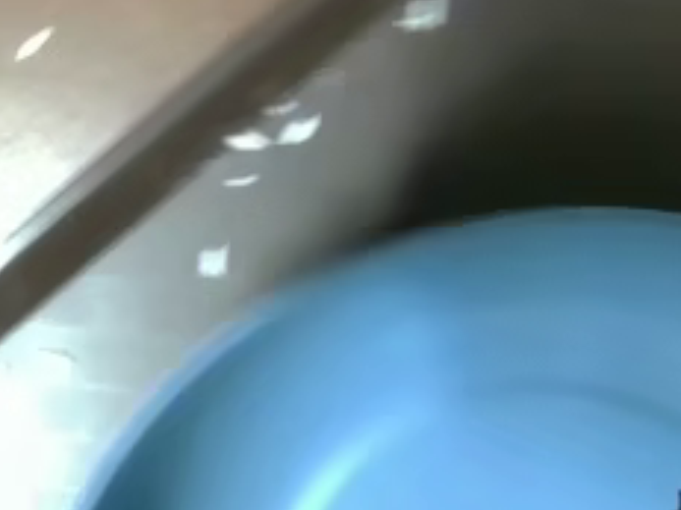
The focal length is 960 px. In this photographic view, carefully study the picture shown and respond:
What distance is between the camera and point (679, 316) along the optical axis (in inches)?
8.34

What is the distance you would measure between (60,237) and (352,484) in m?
0.09

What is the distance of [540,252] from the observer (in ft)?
0.68

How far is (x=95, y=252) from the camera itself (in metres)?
0.21

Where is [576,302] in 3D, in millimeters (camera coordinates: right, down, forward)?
(50, 10, 211)

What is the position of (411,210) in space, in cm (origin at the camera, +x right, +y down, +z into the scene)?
(1.5, -1.0, 21.0)

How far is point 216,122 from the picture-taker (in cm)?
20.6

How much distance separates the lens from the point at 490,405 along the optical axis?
0.708 feet

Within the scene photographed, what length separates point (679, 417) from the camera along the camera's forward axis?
21.5cm

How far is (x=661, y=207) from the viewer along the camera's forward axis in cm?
20.9

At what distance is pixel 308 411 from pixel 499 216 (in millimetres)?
60

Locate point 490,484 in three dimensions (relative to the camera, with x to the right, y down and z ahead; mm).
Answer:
(33, 50, 218)

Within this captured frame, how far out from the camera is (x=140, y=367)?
215mm

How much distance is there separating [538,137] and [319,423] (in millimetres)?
79

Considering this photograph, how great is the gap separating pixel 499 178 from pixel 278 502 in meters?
0.09

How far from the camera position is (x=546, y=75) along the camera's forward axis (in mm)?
205

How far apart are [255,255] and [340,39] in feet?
0.17
